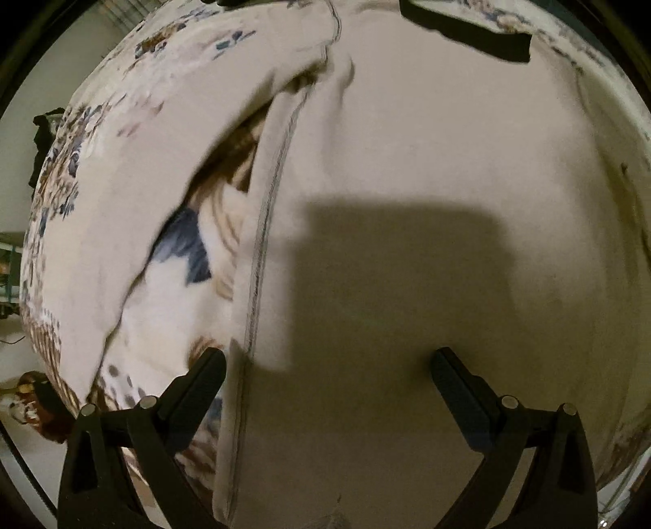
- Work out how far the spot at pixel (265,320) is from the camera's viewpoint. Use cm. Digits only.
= 12.3
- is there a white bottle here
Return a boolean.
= False
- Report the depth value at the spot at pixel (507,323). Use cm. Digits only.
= 10.5
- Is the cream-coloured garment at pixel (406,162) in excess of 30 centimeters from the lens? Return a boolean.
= False
